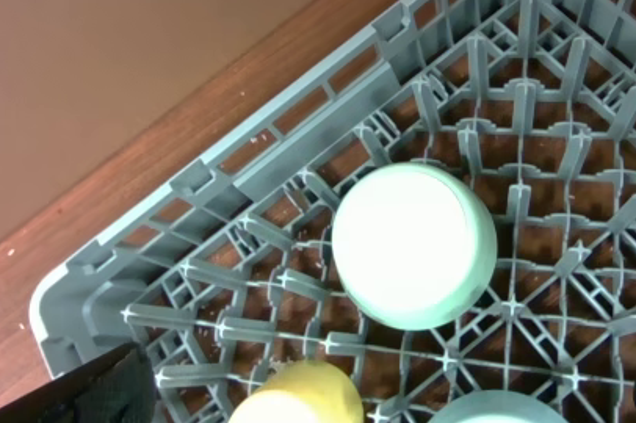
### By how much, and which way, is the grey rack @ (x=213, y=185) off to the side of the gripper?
Roughly 0.143 metres to the left.

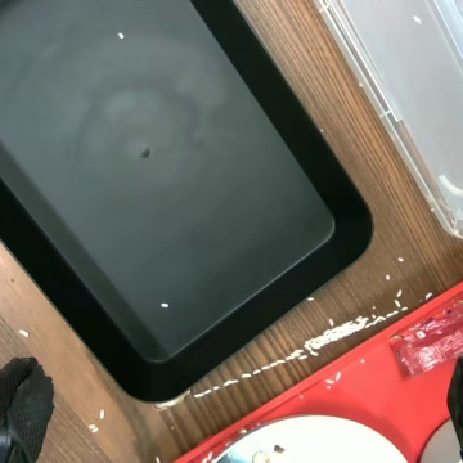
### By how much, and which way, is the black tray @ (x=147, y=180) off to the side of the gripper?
Roughly 0.069 metres to the left.

